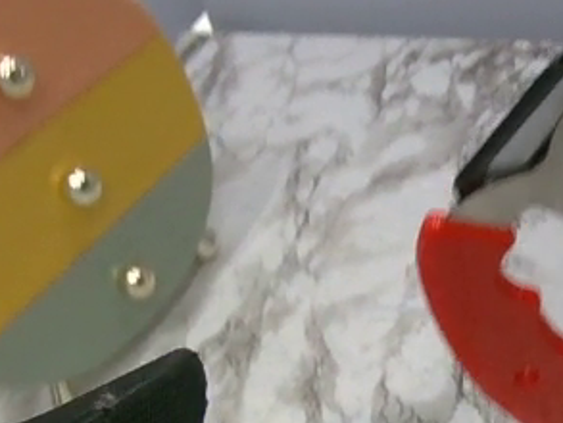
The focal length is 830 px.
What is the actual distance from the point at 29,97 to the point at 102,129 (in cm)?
5.0

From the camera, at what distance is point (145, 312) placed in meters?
0.59

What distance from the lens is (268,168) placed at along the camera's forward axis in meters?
0.72

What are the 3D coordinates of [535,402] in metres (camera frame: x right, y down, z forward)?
(0.059, 0.045, 0.186)

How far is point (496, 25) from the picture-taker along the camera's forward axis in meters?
0.83

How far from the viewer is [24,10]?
0.49m

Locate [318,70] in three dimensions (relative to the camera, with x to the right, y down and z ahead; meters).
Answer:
(0.039, -0.135, 0.824)

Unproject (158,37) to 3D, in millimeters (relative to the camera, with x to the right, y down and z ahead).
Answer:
(-72, -108, 563)

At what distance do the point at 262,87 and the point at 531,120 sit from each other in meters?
0.69

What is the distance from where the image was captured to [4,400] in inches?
23.74

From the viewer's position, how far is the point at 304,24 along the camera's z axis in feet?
3.08

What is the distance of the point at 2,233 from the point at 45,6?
125 mm

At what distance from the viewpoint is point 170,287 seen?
60.1 centimetres

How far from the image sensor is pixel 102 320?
0.56 metres

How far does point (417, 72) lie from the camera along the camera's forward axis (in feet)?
2.54

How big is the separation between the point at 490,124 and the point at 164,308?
29.7cm
